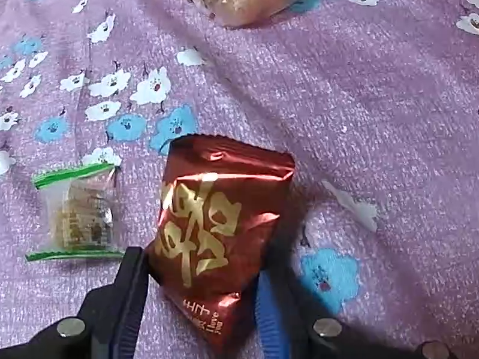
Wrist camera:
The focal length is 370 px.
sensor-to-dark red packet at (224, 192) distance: 4 inches
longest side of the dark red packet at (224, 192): 2 inches
